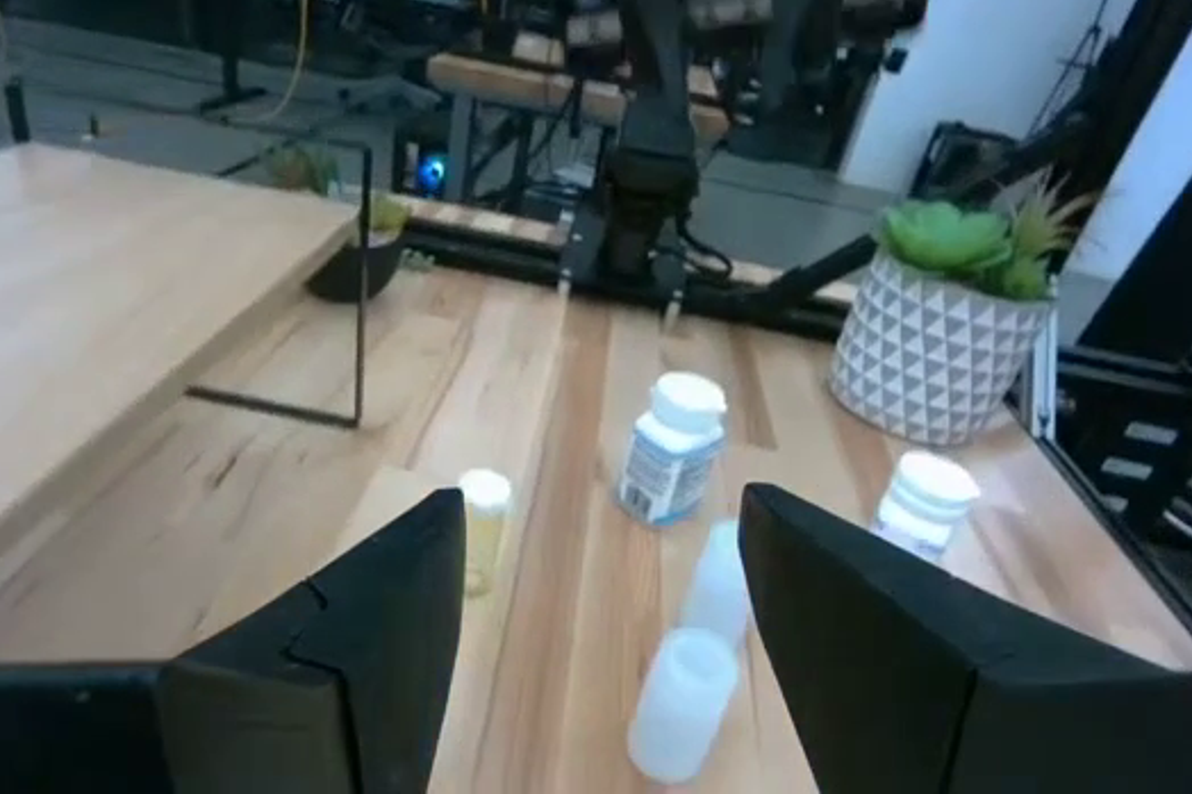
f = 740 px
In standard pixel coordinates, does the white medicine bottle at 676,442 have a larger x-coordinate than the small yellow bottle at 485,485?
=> yes
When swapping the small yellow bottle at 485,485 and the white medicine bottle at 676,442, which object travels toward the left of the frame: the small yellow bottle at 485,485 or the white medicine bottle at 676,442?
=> the white medicine bottle
